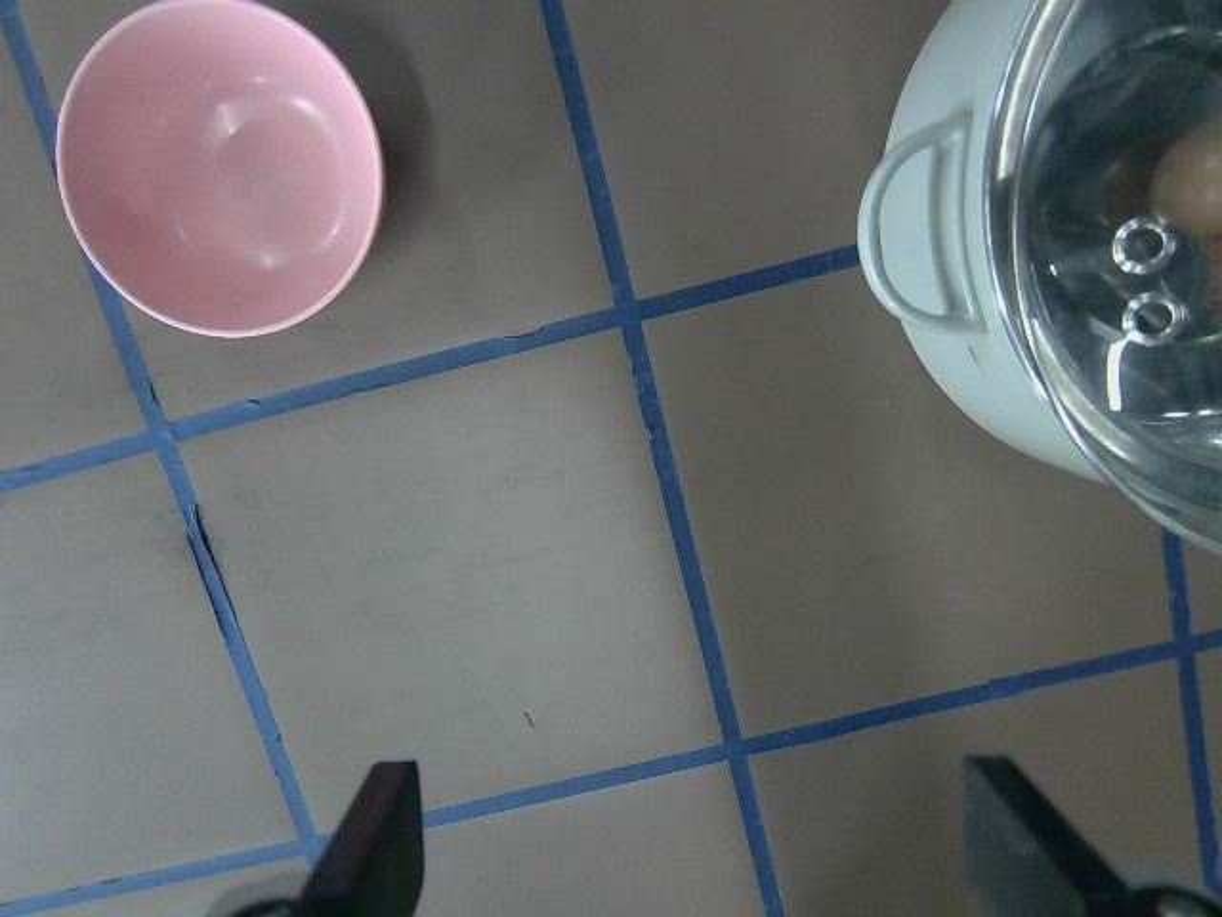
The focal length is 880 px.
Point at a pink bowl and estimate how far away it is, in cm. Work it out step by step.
Position in the image: (218, 153)
Endpoints: (58, 169), (382, 169)
Size in the image = 382 - 58 = 324 px
Real size: about 13.4 cm
Depth = focal length * real size / size in the image = 880 * 13.4 / 324 = 36.4 cm
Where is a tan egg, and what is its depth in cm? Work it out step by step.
Position in the image: (1186, 190)
Endpoints: (1186, 134), (1186, 232)
Size in the image = 232 - 134 = 98 px
Real size: about 3.9 cm
Depth = focal length * real size / size in the image = 880 * 3.9 / 98 = 35.0 cm
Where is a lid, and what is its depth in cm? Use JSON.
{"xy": [1138, 258], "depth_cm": 36.9}
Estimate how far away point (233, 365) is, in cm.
42.9
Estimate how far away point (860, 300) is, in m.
0.422
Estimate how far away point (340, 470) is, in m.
0.440
